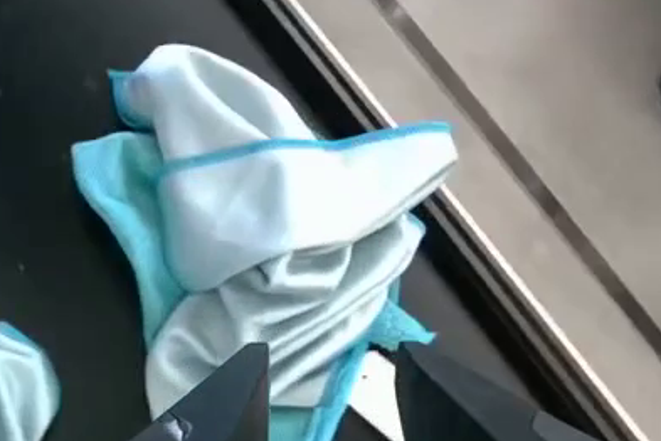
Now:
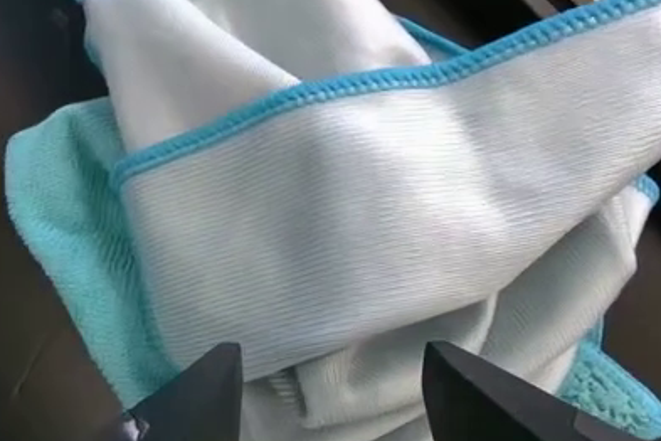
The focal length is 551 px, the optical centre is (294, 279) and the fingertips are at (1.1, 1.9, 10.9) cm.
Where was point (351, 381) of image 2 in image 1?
[286, 273]
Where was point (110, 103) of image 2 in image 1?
[157, 134]
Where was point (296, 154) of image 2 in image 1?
[268, 171]
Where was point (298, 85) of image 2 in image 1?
[268, 139]
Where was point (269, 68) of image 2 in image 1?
[252, 129]
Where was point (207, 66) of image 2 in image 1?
[221, 123]
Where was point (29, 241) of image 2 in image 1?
[96, 203]
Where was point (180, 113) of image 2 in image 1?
[202, 143]
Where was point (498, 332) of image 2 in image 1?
[350, 274]
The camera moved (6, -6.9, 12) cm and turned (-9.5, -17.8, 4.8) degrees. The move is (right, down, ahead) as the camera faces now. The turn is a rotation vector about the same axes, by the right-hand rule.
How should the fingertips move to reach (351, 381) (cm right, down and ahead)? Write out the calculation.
Same point in image 1: (286, 273)
Lens distortion: small
With the camera's turn undone = (286, 273) rotated by (9.5, 17.8, -4.8) degrees = (459, 171)
Shift in y = 171 - 381 = -210 px
Pixels from centre = 171 - 279 = -108 px
Depth = (focal length * move down - pixels from centre * move ahead) / shift = (551 * (-6.9) - (-108) * 12) / (-210) = (-3801.9 - (-1296)) / (-210) = -2505.9 / (-210) = 11.9 cm
Right of the camera = (x - centre x) * depth / focal length = (351 - 294) * 11.9 / 551 = 1.2 cm
Down from the camera = (y - centre y) * depth / focal length = (381 - 279) * 11.9 / 551 = 2.2 cm
Offset = (right, down, depth) - fingertips = (1.2, 2.2, 11.9) - (1.1, 1.9, 10.9) = (0.1, 0.3, 1.0) cm
If I closed now, would that point be between the fingertips? maybe
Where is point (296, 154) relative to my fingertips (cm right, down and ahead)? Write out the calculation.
Same point in image 1: (268, 171)
Lens distortion: small
With the camera's turn undone = (268, 171) rotated by (9.5, 17.8, -4.8) degrees = (432, 61)
Shift in x = 432 - 296 = 136 px
Pixels from centre = 432 - 294 = 138 px
Depth = (focal length * move right - pixels from centre * move ahead) / shift = (551 * 6 - 138 * 12) / 136 = (3306 - 1656) / 136 = 1650 / 136 = 12.1 cm
Right of the camera = (x - centre x) * depth / focal length = (296 - 294) * 12.1 / 551 = 0.0 cm
Down from the camera = (y - centre y) * depth / focal length = (154 - 279) * 12.1 / 551 = -2.7 cm
Offset = (right, down, depth) - fingertips = (0.0, -2.7, 12.1) - (1.1, 1.9, 10.9) = (-1.1, -4.6, 1.2) cm
If I closed now, would that point be between the fingertips? no
